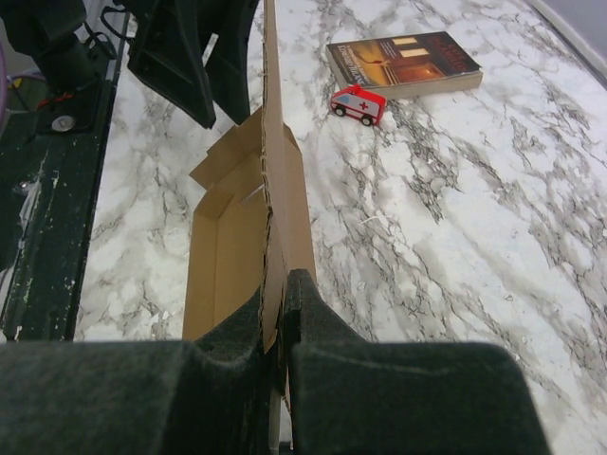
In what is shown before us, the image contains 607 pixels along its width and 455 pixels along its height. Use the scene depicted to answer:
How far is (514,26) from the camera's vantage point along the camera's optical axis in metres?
0.627

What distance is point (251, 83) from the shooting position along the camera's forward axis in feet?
1.766

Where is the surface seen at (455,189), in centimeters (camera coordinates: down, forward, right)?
(-4.7, 43.6, 17.6)

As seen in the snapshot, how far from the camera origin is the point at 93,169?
17.69 inches

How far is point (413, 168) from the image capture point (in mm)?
453

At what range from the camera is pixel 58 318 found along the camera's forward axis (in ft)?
1.150

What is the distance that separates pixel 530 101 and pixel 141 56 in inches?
19.82

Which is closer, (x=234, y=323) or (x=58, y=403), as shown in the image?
(x=58, y=403)

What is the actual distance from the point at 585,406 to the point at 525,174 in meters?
0.257

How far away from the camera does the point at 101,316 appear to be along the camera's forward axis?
351 millimetres

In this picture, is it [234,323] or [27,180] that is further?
[27,180]

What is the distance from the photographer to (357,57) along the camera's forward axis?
54.4 centimetres

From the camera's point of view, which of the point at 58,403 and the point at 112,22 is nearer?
the point at 58,403

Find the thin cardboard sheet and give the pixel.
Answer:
[275, 180]

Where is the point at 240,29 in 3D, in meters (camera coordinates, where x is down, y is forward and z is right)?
(-0.184, 0.341, -0.060)

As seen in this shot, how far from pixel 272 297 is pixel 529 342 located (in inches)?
12.96

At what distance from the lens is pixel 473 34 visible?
2.008ft

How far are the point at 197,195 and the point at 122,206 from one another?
0.084 metres
